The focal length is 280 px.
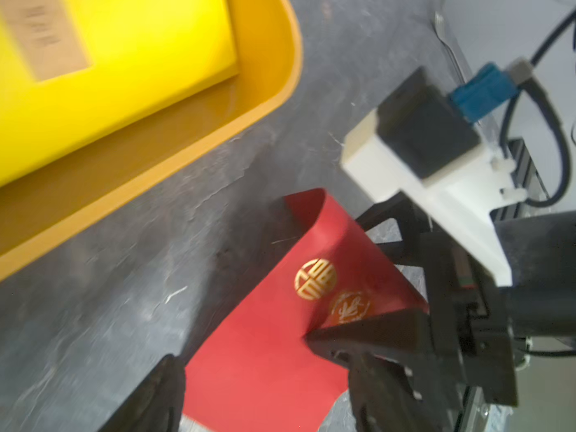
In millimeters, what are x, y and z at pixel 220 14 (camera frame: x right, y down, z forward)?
(-43, -120, 168)

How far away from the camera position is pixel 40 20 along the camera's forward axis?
0.350 ft

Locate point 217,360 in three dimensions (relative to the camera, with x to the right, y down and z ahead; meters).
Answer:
(-0.044, 0.083, 0.170)

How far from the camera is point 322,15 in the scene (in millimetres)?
276

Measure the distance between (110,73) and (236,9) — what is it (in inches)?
3.52

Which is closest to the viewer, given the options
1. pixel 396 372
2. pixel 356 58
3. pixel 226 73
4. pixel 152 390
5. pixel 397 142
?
pixel 152 390

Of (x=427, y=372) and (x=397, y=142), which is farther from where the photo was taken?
(x=427, y=372)

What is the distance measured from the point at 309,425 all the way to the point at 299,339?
6.5cm

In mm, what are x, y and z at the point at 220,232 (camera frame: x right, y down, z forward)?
(-47, 11, 188)

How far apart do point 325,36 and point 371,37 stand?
7.7cm

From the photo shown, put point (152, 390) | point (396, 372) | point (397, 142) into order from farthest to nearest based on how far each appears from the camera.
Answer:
point (396, 372)
point (397, 142)
point (152, 390)

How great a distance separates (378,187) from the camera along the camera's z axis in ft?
0.43

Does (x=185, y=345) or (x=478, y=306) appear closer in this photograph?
(x=478, y=306)

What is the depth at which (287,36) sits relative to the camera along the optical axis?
0.16 m

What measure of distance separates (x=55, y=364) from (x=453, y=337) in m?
0.19

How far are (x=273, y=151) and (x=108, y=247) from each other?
0.434 feet

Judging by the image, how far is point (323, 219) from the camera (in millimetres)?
171

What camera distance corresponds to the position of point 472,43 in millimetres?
446

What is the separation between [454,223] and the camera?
129 mm

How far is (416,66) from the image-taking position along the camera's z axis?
0.37 meters

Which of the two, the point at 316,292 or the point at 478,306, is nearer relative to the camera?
the point at 478,306

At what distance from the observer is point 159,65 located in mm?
151

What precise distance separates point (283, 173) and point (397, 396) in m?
0.17
